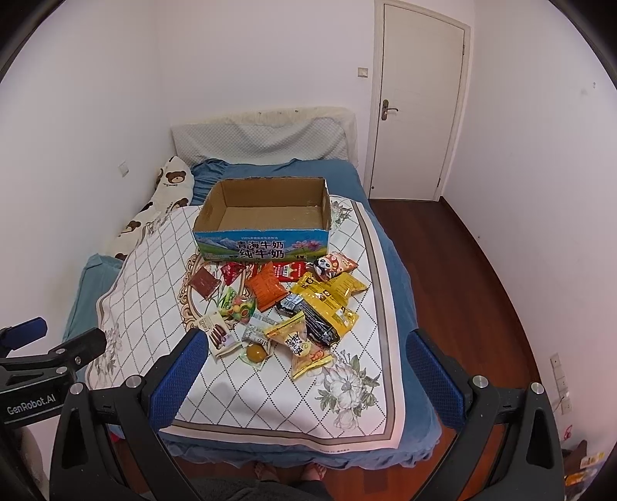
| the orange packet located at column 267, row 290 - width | 7 centimetres |
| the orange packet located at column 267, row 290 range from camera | 55 centimetres |
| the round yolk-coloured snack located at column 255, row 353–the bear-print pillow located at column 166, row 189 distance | 151 centimetres |
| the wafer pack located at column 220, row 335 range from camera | 49 centimetres |
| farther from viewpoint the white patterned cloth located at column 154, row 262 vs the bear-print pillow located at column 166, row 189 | the bear-print pillow |
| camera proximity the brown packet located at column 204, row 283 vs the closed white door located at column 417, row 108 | the brown packet |
